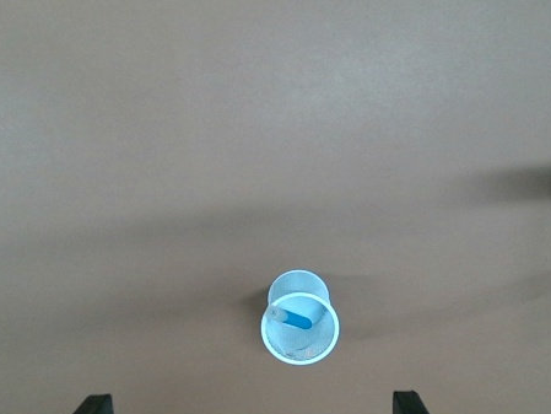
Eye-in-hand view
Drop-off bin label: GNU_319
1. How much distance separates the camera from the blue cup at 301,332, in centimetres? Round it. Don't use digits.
sixty-one centimetres
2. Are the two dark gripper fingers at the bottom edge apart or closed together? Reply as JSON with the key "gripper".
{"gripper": "apart"}
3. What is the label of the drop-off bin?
The drop-off bin label is GNU_319.
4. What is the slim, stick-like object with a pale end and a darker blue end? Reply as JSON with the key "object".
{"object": "marker or pen"}
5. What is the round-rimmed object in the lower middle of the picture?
A light blue cup
